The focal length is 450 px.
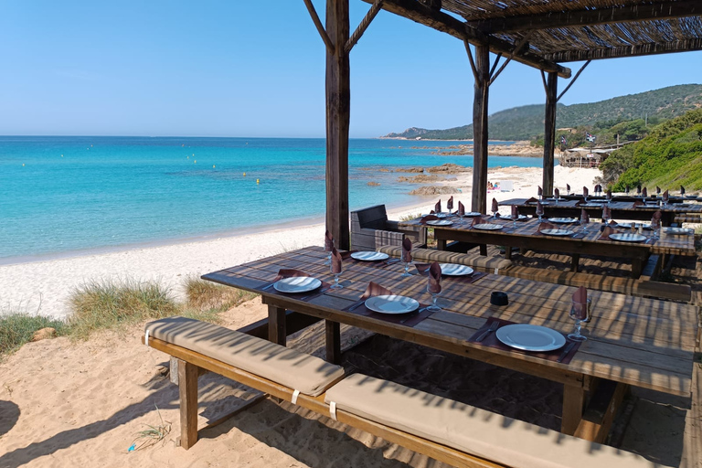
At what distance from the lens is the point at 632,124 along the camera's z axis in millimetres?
34750

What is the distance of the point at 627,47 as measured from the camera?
681 centimetres

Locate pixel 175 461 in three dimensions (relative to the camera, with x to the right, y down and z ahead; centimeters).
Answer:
(-83, 108, 215)

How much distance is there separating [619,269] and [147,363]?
4809 millimetres

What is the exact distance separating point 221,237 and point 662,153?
1298 cm

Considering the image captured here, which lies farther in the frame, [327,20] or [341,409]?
[327,20]

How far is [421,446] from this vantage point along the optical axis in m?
1.46

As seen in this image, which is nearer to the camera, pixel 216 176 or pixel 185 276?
pixel 185 276

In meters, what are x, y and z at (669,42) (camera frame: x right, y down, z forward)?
(4.59, -2.76, 6.50)

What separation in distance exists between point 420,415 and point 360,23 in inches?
119

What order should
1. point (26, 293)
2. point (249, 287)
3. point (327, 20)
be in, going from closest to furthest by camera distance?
point (249, 287), point (327, 20), point (26, 293)

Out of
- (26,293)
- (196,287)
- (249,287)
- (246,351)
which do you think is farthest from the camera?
(26,293)

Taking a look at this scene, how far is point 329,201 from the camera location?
3.98m

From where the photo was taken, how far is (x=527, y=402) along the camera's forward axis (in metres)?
2.56

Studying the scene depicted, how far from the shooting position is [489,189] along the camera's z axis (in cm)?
1775

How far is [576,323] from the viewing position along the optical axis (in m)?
1.75

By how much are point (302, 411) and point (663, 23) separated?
631 centimetres

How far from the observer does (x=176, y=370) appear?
7.79 feet

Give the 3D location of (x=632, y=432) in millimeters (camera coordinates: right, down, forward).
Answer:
(1385, 980, 2223)

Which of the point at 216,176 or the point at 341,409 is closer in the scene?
the point at 341,409

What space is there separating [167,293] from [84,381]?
2.19 meters

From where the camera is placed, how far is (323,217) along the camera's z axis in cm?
1410

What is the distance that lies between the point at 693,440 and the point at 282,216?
1288 centimetres
